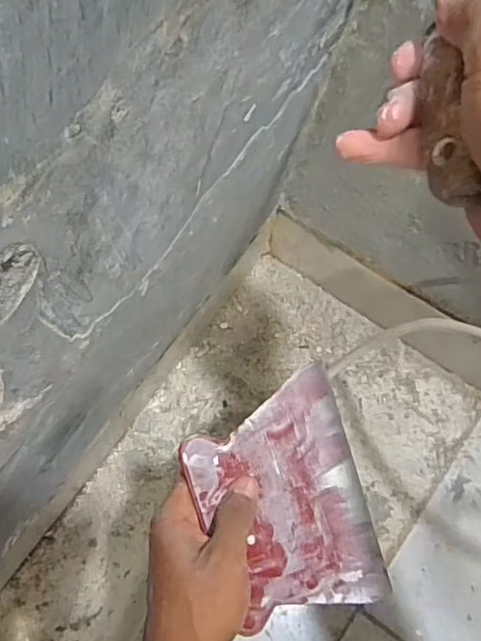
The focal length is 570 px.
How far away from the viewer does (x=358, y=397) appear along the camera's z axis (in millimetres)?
624

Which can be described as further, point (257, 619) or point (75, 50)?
point (257, 619)

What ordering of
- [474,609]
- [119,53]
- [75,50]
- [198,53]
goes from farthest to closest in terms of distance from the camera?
[474,609] > [198,53] > [119,53] > [75,50]

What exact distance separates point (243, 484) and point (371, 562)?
121 mm

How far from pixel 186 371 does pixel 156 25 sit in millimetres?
446

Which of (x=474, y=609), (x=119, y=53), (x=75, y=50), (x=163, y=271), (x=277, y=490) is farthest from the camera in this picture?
(x=474, y=609)

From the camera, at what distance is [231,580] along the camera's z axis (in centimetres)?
32.5

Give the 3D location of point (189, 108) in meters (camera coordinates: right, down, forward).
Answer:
(-0.024, -0.091, 0.256)

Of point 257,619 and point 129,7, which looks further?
point 257,619

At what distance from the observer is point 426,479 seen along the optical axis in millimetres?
597

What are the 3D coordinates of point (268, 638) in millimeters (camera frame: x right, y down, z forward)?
(24, 299, 517)

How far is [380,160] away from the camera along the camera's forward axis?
0.896 feet

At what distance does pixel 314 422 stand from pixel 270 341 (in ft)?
0.779

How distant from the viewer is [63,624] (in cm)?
49.8

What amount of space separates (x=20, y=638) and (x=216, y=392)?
0.310 meters

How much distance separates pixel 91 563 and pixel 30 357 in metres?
0.354

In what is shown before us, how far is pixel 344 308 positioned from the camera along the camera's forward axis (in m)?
0.660

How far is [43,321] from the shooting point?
245 mm

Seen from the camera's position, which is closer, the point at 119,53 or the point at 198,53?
the point at 119,53

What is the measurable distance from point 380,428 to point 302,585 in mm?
257

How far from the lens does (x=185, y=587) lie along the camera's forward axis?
12.56 inches

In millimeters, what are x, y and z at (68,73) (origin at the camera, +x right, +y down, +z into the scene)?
(-51, -72, 168)

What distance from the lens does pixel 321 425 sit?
1.340 ft
